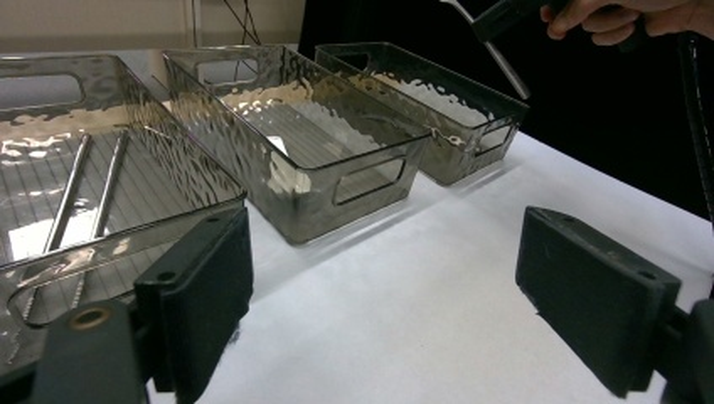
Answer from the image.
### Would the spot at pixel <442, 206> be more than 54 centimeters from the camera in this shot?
Nope.

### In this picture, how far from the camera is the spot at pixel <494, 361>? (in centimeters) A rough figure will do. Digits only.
25

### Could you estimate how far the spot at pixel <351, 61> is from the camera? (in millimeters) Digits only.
568

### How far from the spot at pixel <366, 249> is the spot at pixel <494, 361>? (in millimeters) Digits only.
128

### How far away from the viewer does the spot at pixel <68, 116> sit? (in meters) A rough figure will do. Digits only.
0.36

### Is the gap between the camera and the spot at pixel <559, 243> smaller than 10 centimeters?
Yep.

